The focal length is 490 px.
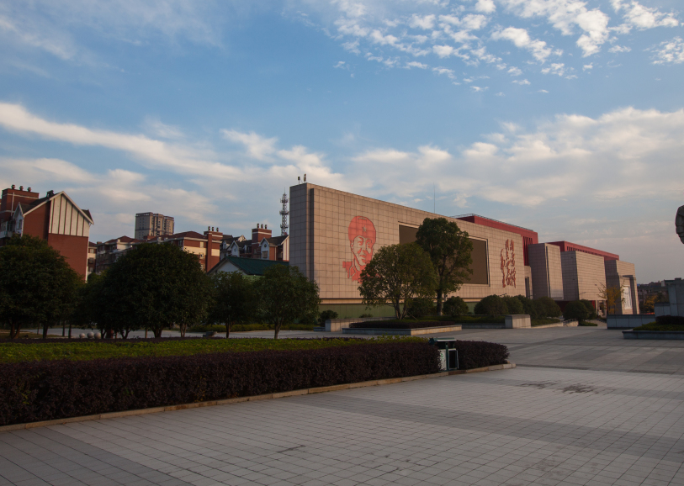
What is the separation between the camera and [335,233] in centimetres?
4353

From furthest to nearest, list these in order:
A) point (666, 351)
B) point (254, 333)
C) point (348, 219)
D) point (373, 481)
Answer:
1. point (348, 219)
2. point (254, 333)
3. point (666, 351)
4. point (373, 481)

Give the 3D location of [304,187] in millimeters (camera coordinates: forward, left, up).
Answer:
(42270, 3173, 4861)

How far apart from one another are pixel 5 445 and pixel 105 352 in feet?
14.0

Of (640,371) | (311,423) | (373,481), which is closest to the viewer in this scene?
(373,481)

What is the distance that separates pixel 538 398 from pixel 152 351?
27.7ft

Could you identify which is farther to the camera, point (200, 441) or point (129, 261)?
point (129, 261)

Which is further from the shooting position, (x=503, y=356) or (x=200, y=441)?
(x=503, y=356)

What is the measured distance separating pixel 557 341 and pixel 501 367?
452 inches

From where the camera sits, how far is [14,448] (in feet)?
20.3

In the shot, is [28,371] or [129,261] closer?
[28,371]

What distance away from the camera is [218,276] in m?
29.8

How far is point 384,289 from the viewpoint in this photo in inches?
1361

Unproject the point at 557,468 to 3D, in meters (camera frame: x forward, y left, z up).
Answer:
(5.47, -2.42, -2.53)

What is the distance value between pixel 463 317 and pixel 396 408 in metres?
31.8

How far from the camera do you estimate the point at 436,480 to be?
5078mm

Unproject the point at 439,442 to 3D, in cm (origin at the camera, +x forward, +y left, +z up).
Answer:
(658, -132, -268)

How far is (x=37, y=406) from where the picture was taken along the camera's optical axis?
7261mm

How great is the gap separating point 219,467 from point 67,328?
164 ft

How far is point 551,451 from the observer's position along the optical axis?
6177 mm

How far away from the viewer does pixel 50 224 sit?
57.2 meters

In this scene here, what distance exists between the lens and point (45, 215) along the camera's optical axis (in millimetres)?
56892

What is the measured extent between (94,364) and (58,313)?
17852mm
